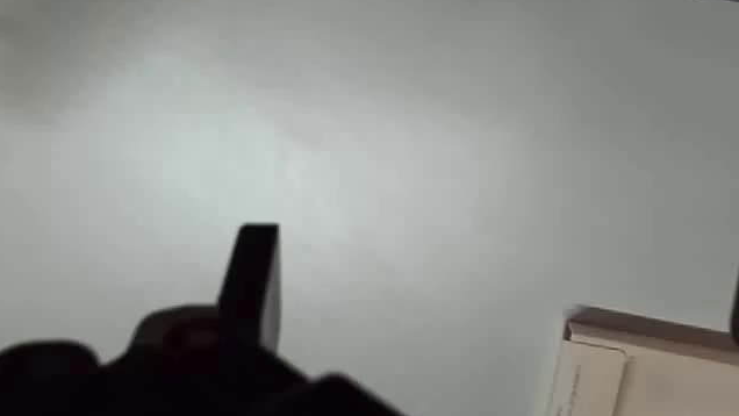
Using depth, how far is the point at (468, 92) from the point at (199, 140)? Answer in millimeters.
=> 140 millimetres
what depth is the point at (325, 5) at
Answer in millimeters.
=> 410 millimetres
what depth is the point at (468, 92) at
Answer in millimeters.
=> 412 millimetres
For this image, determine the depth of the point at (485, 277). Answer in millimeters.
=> 440 millimetres
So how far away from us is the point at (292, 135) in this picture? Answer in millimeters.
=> 431 millimetres
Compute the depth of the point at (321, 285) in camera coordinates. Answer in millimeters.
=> 454 millimetres
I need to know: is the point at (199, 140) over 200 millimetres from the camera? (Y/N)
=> Y
